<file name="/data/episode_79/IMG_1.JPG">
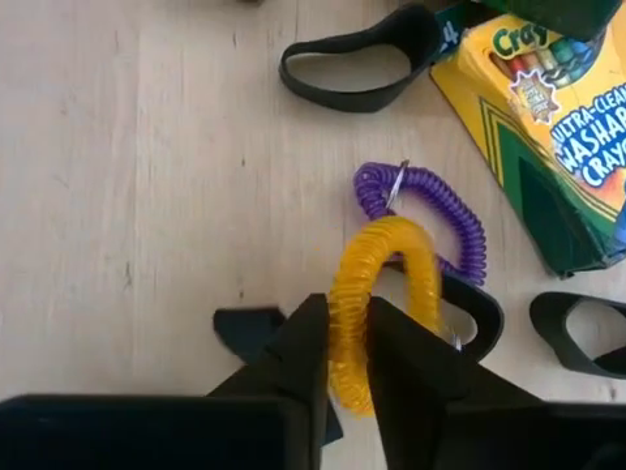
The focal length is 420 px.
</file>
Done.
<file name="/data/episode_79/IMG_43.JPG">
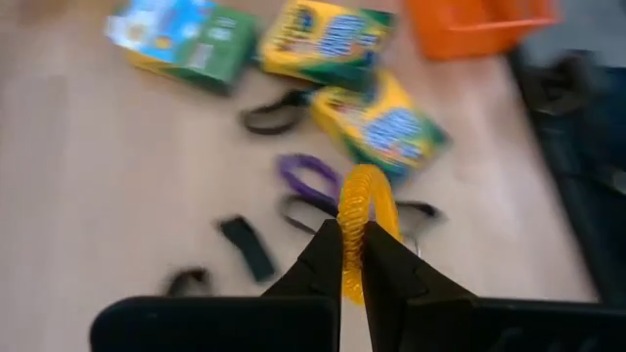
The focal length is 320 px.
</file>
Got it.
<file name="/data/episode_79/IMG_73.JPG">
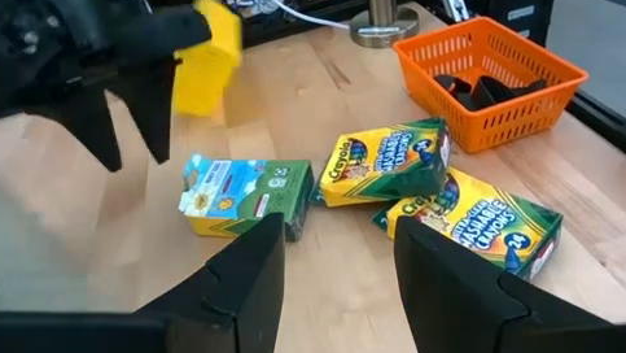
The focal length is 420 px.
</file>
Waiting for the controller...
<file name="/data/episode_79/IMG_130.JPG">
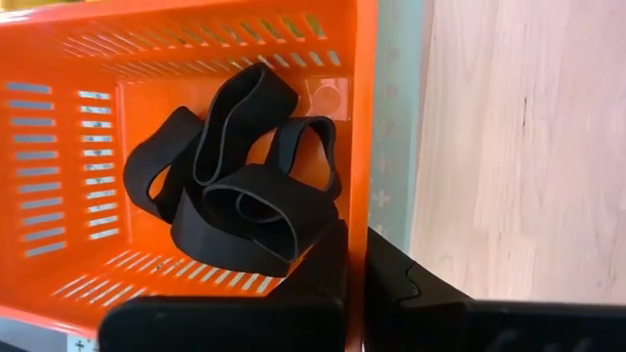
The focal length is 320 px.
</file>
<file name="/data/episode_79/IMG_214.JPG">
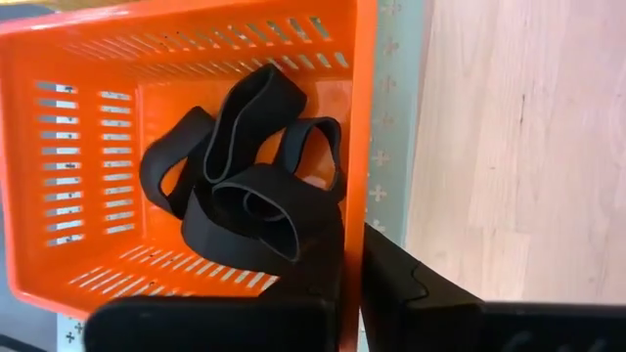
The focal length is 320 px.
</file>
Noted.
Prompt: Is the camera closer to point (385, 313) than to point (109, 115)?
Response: Yes.

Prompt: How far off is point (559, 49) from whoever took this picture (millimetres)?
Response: I'd estimate 247 millimetres.

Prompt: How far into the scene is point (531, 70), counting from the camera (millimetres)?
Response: It's about 253 millimetres away.

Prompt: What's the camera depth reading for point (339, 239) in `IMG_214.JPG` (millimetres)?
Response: Roughly 89 millimetres.

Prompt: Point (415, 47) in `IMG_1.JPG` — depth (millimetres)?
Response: Estimated at 168 millimetres.

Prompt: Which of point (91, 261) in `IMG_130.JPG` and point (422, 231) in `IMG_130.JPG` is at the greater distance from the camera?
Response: That's point (422, 231) in `IMG_130.JPG`.

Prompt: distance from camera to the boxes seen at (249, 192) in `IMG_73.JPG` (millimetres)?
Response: 357 millimetres from the camera.

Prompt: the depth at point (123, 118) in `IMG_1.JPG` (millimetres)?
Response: The depth is 146 millimetres.

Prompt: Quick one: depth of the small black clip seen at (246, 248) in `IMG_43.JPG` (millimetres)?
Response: Depth: 245 millimetres.

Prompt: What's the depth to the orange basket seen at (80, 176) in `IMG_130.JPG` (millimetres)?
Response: I'd say 206 millimetres.

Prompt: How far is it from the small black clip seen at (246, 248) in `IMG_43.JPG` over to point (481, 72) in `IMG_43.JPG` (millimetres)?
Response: Around 293 millimetres.

